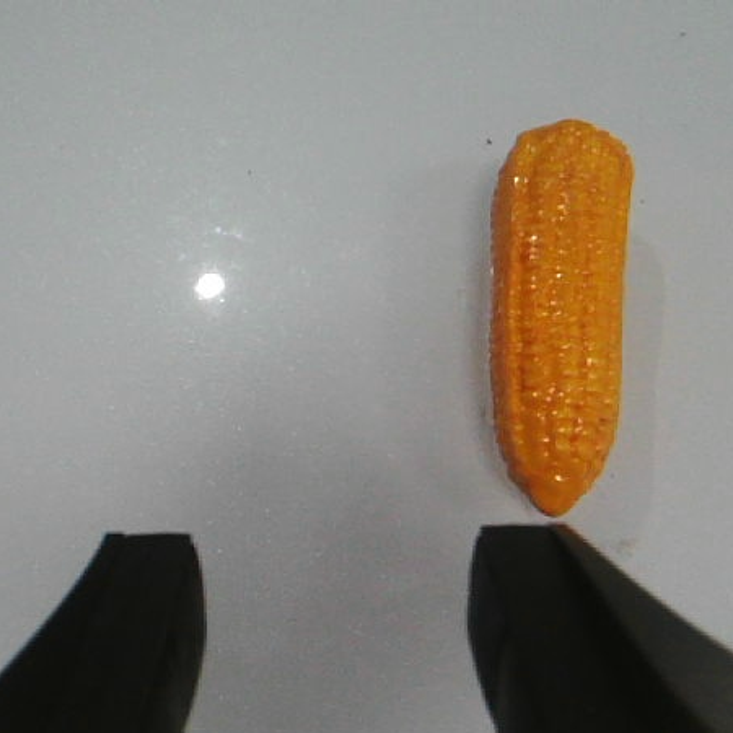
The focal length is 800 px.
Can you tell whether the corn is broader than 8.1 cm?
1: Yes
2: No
2
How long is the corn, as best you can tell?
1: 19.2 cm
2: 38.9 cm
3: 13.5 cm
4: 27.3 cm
3
